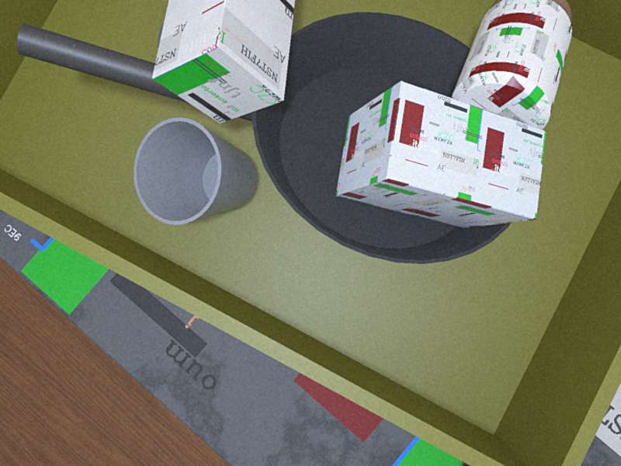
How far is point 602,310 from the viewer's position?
400 mm

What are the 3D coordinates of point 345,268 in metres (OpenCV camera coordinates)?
(0.034, 0.034, 0.482)

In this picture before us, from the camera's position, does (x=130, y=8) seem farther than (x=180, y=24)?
Yes

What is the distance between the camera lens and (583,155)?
484 mm

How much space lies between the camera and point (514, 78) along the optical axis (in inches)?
14.04

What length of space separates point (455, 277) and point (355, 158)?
0.183 m

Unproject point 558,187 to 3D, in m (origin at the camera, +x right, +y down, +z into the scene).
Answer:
(0.238, -0.044, 0.482)

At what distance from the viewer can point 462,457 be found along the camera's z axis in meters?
0.354

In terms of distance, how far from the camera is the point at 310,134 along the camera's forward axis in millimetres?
442

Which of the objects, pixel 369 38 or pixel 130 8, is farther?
pixel 130 8

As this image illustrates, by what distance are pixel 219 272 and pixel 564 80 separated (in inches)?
15.16

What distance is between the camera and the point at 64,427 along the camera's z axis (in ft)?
3.717

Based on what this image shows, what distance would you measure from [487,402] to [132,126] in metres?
0.434

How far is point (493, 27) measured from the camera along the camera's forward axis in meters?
0.393

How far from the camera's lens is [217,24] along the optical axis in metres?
0.328

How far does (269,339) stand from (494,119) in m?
0.220

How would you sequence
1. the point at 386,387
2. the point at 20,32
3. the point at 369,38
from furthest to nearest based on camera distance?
the point at 369,38, the point at 386,387, the point at 20,32
